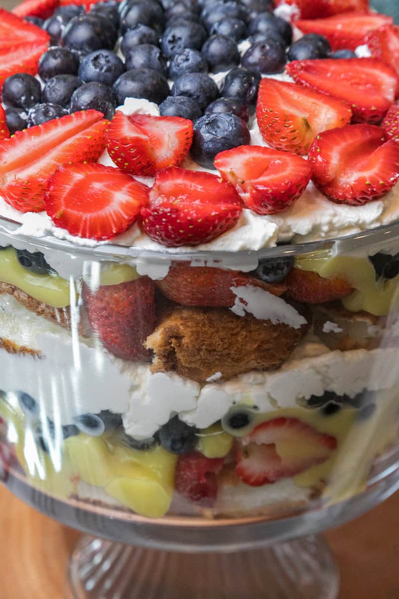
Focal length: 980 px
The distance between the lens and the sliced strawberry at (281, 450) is 34 centimeters.
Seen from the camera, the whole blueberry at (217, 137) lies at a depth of 35 centimeters.
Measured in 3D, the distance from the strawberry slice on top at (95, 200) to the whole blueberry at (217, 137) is 6 centimeters.
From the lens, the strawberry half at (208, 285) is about 30 centimeters away.
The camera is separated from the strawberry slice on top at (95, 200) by 32 centimeters.
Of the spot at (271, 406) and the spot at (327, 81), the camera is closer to the spot at (271, 406).
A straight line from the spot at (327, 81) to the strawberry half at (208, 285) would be 14 centimeters long.
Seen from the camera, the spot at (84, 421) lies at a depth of 34 centimeters.
